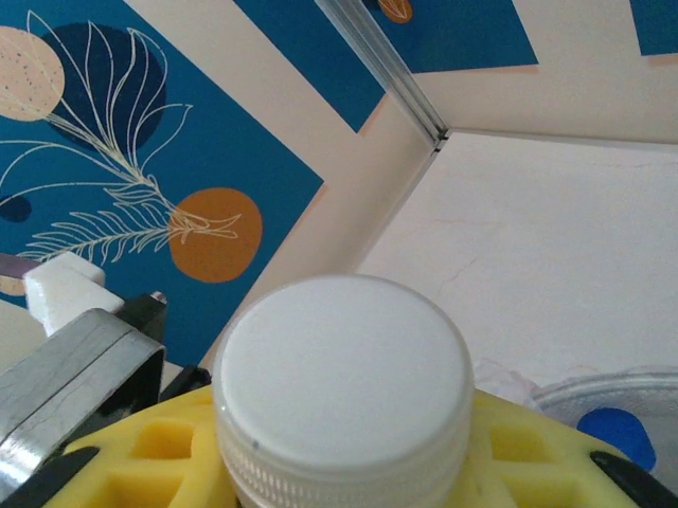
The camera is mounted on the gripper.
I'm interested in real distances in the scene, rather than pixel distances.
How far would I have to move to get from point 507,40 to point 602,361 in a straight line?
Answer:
423 mm
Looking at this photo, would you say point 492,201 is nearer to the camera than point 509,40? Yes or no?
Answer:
no
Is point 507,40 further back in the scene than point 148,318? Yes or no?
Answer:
yes
